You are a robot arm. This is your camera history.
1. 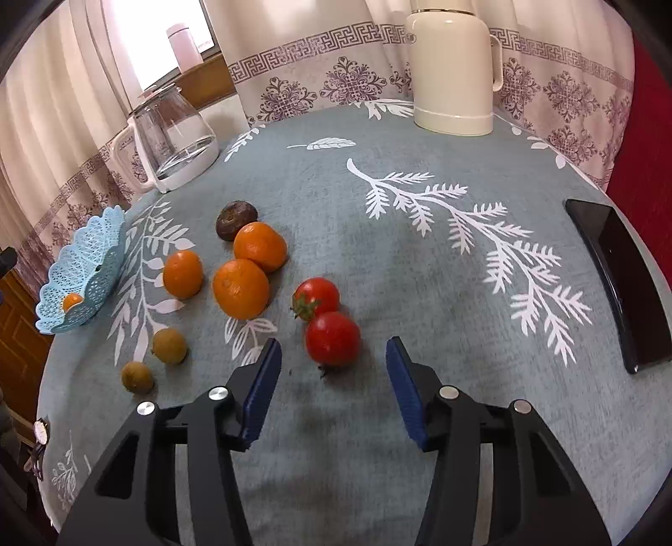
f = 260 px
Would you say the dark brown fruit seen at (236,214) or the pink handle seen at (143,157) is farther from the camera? The pink handle.
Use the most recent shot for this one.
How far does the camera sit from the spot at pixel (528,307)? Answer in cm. About 12.3 centimeters.
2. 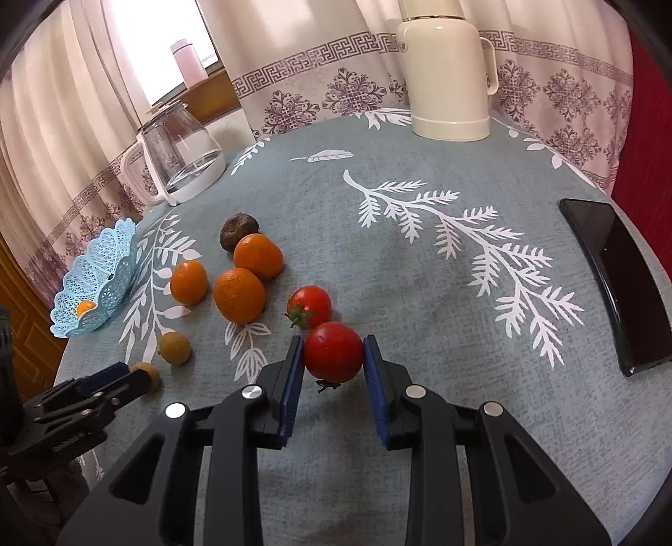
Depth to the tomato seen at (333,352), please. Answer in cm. About 10.7 centimeters.
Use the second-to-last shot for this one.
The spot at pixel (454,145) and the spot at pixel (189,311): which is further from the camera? The spot at pixel (454,145).
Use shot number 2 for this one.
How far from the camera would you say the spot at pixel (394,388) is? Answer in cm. About 7.9 centimeters.
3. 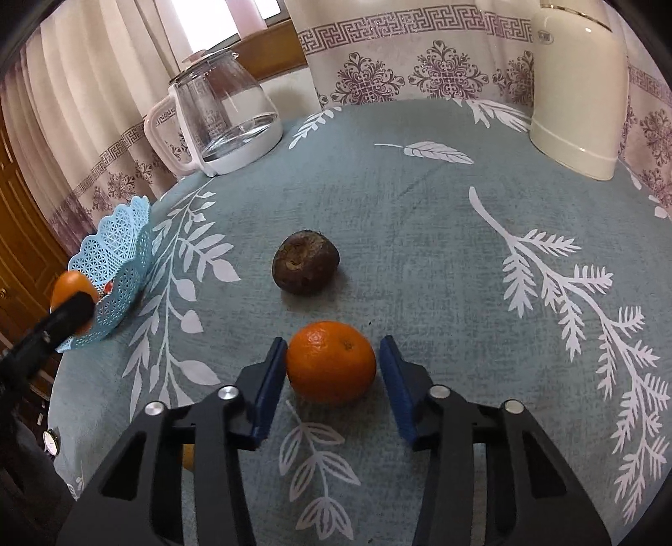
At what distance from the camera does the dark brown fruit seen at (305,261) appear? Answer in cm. About 15.1 centimeters.
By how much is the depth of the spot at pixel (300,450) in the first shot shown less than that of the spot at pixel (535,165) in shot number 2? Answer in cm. 10.3 centimeters.
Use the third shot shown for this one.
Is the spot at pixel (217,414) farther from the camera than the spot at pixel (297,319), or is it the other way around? The spot at pixel (297,319).
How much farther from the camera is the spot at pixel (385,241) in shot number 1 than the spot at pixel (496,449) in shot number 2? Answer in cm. 13.6 centimeters.
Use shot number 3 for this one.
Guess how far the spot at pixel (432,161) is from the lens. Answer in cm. About 21.0 centimeters.
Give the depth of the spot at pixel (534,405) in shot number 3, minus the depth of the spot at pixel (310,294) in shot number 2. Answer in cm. -7.3 centimeters.
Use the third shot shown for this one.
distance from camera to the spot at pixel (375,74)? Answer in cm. About 36.8 centimeters.
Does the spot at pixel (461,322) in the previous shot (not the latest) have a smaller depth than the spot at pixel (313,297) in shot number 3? Yes.
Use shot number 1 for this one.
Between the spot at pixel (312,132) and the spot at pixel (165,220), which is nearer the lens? The spot at pixel (165,220).
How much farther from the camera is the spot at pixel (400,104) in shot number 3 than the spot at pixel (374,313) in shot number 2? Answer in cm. 17.9 centimeters.
